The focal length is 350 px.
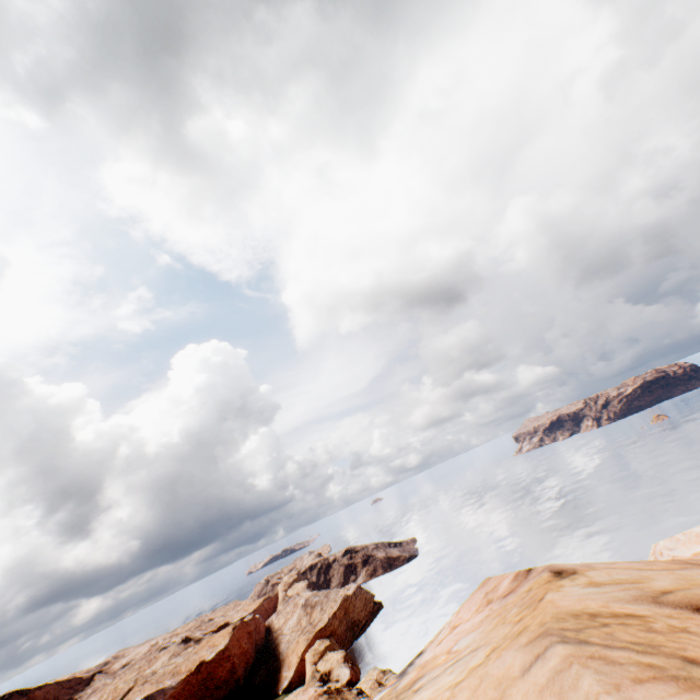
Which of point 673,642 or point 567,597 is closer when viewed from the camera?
point 673,642

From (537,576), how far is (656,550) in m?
16.8

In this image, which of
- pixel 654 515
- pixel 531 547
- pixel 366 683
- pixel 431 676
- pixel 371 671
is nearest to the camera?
pixel 431 676

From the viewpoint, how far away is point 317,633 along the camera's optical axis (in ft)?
204

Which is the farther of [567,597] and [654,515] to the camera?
[654,515]

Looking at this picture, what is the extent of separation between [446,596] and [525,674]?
8092 cm

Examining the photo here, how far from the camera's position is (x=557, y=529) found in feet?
246

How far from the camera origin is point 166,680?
57.2 m

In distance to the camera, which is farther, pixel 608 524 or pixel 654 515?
pixel 608 524

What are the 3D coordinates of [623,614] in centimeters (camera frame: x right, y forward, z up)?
(266, 340, -256)

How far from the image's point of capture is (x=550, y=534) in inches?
2931

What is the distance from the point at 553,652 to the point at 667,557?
63.3 ft

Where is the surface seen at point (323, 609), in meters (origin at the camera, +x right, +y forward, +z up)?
(-5.51, 71.94, -53.39)

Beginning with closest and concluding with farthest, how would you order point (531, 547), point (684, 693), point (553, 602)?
point (684, 693) < point (553, 602) < point (531, 547)

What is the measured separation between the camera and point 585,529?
68.8 metres

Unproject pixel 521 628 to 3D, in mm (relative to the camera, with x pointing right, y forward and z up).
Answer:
(1857, 3797, -3020)

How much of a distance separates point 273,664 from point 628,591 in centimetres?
8333

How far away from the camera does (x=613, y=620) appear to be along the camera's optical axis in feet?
10.7

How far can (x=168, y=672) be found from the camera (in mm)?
60000

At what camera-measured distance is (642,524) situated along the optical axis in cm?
6072

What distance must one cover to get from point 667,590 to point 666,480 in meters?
98.1

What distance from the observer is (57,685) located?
7538 cm

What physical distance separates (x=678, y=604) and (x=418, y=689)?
3.24 m
